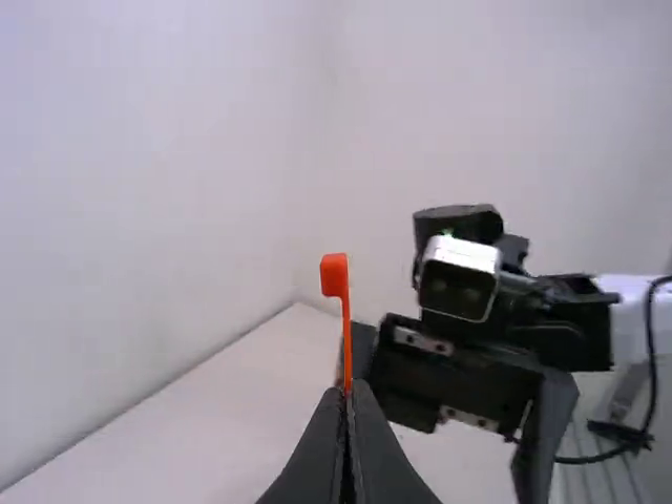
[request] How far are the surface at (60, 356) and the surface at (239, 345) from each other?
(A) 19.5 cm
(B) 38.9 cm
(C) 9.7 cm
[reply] (B)
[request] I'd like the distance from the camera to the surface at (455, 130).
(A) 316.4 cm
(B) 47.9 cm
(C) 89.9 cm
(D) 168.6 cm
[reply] (C)
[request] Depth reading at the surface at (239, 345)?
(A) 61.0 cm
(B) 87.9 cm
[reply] (B)
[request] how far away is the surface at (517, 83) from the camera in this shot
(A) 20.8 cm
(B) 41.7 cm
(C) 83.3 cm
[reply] (C)
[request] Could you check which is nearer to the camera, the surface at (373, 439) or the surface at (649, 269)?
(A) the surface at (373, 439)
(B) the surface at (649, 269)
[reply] (A)
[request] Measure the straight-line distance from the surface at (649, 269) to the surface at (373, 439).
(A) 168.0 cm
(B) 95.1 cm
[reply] (B)
